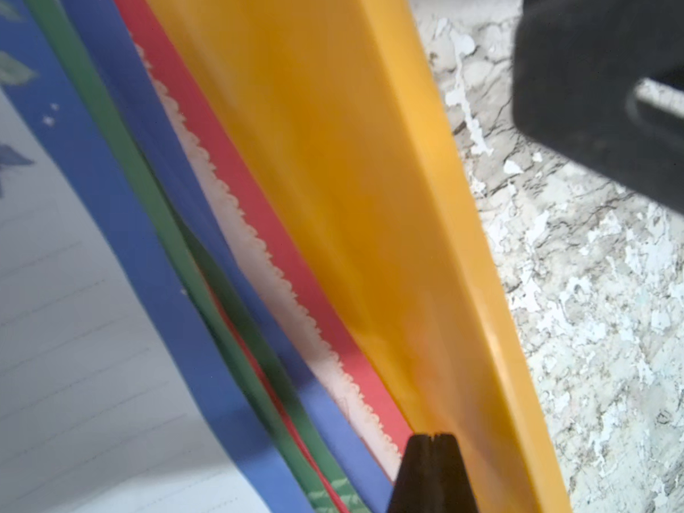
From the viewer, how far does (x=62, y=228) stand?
0.113 meters

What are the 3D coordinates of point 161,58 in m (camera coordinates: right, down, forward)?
(-0.043, -0.047, 0.105)

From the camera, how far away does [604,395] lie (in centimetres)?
17.3

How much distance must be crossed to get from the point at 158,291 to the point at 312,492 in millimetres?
83

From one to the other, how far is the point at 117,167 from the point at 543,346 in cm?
16.4

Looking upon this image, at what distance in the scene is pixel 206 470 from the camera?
0.134 meters

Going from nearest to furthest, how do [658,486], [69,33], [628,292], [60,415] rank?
[69,33], [60,415], [628,292], [658,486]

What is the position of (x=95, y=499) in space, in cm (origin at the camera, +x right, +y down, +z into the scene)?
(-6.6, 6.3, 12.7)

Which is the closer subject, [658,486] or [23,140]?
[23,140]

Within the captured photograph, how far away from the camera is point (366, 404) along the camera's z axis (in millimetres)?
144

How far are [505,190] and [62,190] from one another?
136mm

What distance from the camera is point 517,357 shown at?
7.2 centimetres

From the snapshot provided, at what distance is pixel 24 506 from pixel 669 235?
0.865 feet

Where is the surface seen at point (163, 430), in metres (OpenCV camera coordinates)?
(-0.050, 0.048, 0.130)

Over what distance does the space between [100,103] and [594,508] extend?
0.260 meters

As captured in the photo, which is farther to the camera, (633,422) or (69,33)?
(633,422)

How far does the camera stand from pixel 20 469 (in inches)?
4.80

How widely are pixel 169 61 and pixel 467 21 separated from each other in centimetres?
9.5

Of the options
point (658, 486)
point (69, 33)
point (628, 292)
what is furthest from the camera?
point (658, 486)

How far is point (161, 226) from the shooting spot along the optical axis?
116 mm

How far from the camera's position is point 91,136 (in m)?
0.108

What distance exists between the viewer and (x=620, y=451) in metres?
0.183

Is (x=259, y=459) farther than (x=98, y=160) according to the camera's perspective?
Yes
